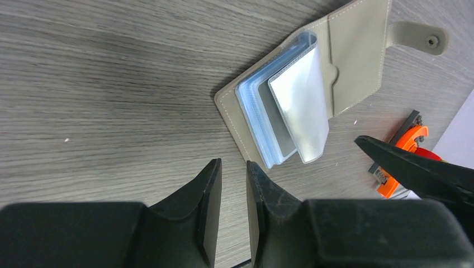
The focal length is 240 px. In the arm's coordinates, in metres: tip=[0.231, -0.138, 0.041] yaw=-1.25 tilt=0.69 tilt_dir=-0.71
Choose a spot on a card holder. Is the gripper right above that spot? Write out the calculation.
Card holder: pixel (354, 33)
Going straight down, the gripper lands at: (207, 142)
Offset right in the image ~ 0.127 m
Offset up in the image ~ 0.064 m
Image right, in the arm's axes = (cos(yaw), sin(yaw)) = (cos(-1.25), sin(-1.25)) = (0.315, -0.949)
Image up, in the arm's axes = (-sin(yaw), cos(yaw)) = (0.949, 0.315)
Move = offset right * image right + offset up * image up = 0.127 * (0.315, -0.949) + 0.064 * (0.949, 0.315) = (0.101, -0.100) m
Target = tip + move = (0.231, -0.138) + (0.101, -0.100) = (0.332, -0.238) m
Length of the move = sqrt(0.101**2 + (-0.100)**2) = 0.142 m
Lined up (within 0.02 m)? 0.142 >= 0.02, so no
